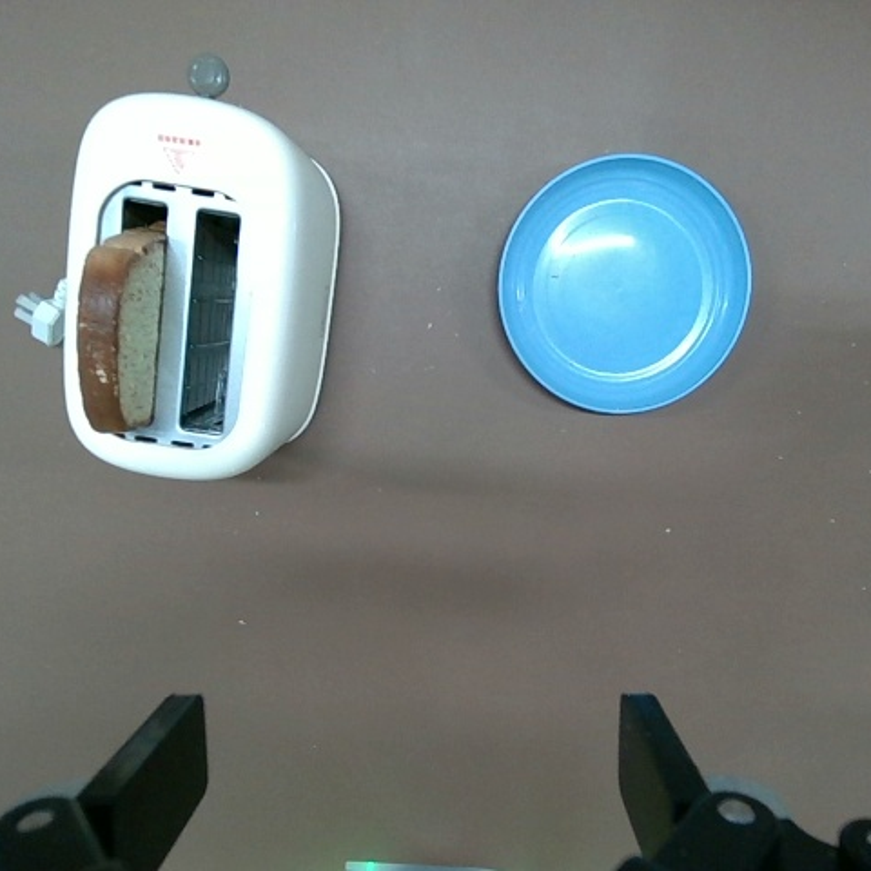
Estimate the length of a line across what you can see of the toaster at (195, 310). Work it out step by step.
Physical size ≈ 21.5 cm
Edges: (179, 478), (217, 103)
Size in pixels = sqrt((217 - 179)^2 + (478 - 103)^2) = 377 px
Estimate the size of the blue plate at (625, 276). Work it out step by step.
Physical size ≈ 19.6 cm
Edges: (533, 375), (715, 193)
Size in pixels = sqrt((715 - 533)^2 + (375 - 193)^2) = 257 px
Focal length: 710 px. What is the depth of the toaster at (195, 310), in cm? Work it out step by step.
Depth = focal length * physical size / size in pixels = 710 * 21.5 / 377 = 40.5 cm
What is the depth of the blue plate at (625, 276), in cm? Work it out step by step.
Depth = focal length * physical size / size in pixels = 710 * 19.6 / 257 = 54.1 cm
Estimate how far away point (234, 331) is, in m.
0.404
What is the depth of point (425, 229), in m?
0.556
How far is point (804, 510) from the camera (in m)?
0.615
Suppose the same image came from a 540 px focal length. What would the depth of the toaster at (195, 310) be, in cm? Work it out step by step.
Depth = focal length * physical size / size in pixels = 540 * 21.5 / 377 = 30.8 cm
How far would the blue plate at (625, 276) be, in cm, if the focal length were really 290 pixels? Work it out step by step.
Depth = focal length * physical size / size in pixels = 290 * 19.6 / 257 = 22.1 cm
